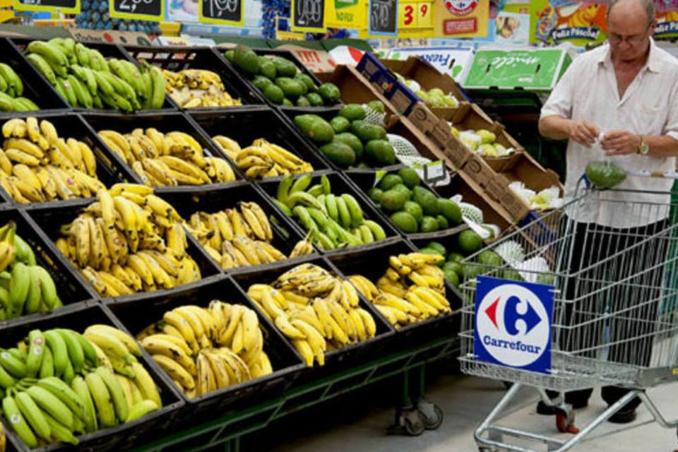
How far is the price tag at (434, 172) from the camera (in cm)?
581.6
